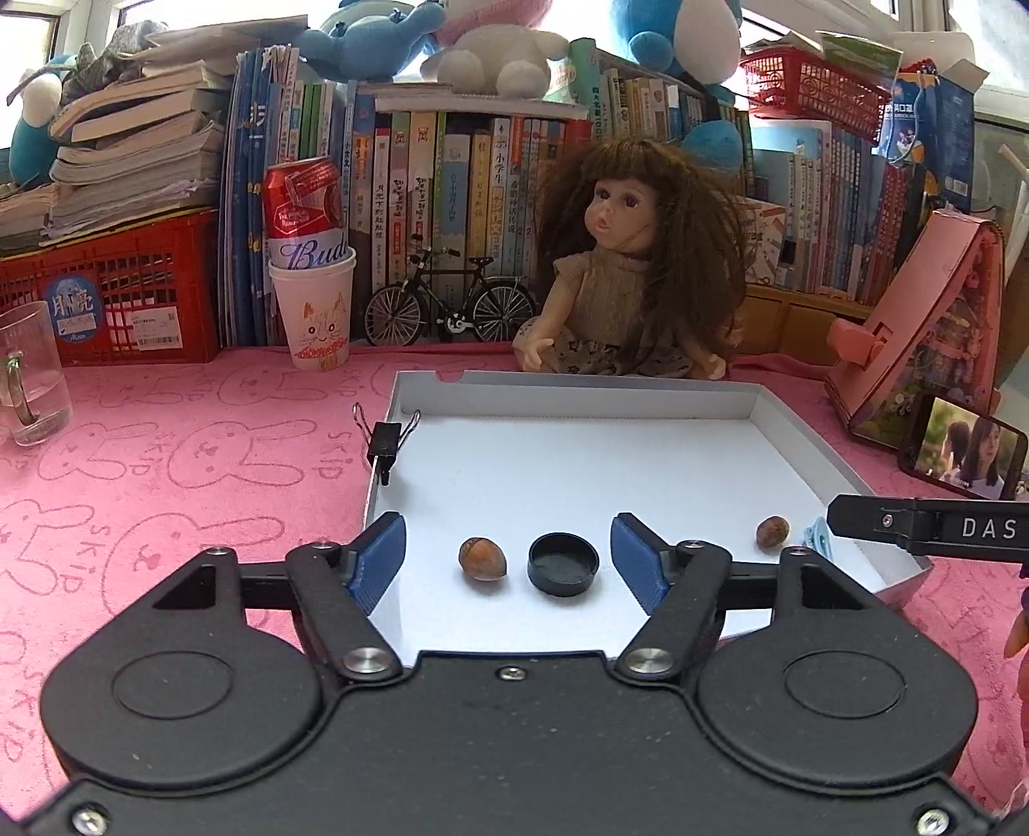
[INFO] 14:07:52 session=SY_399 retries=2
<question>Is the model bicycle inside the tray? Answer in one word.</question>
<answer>No</answer>
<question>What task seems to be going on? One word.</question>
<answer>Grasping</answer>
<question>Need depth of the binder clip near (384, 442) from the camera. Answer in inches.</question>
<answer>9.8</answer>
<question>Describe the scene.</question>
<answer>A black gripper with blue pads reaches over a shallow white tray on a pink cloth printed with rabbits. The tray holds two brown nuts, a round black cap and a small light blue item. Behind it are a long-haired doll, a model bicycle, a can in a paper cup, rows of books and some plush toys.</answer>
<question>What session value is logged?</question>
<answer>The logged session value is SY_399.</answer>
